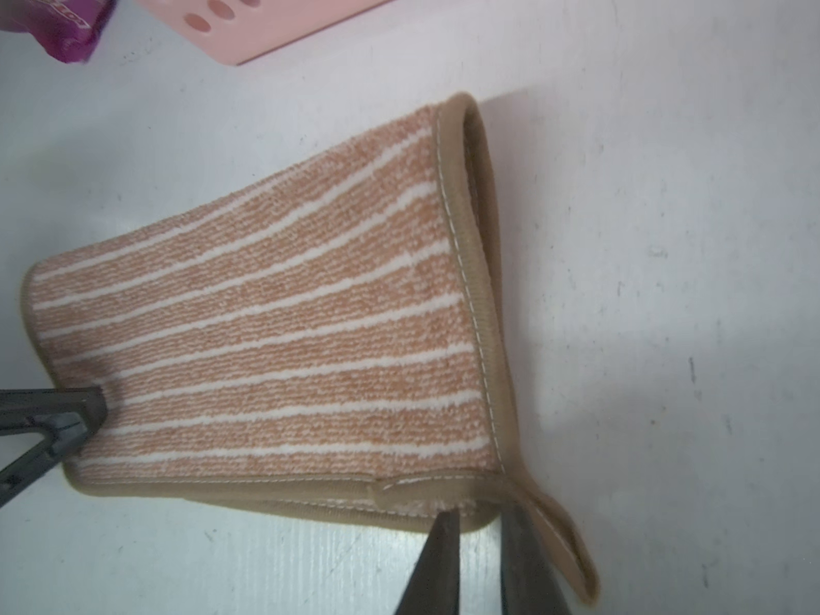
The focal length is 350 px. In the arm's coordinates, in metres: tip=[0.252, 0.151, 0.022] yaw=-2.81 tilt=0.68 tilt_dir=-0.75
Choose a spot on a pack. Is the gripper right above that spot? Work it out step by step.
Pack: at (69, 27)
Going straight down, the gripper lands at: (466, 507)
Offset right in the image: about -0.253 m
Offset up in the image: about 0.231 m
Image right, in the arm's axes = (cos(yaw), sin(yaw)) = (cos(-2.81), sin(-2.81)) = (-0.946, -0.326)
Image up, in the arm's axes = (-sin(yaw), cos(yaw)) = (0.326, -0.946)
Move = offset right * image right + offset up * image up = -0.253 * (-0.946, -0.326) + 0.231 * (0.326, -0.946) = (0.315, -0.136) m
New position = tip + move = (0.252, 0.151) + (0.315, -0.136) = (0.567, 0.015) m
Length of the move = sqrt(0.315^2 + (-0.136)^2) = 0.343 m
Lined up (within 0.02 m)? 0.343 >= 0.02, so no
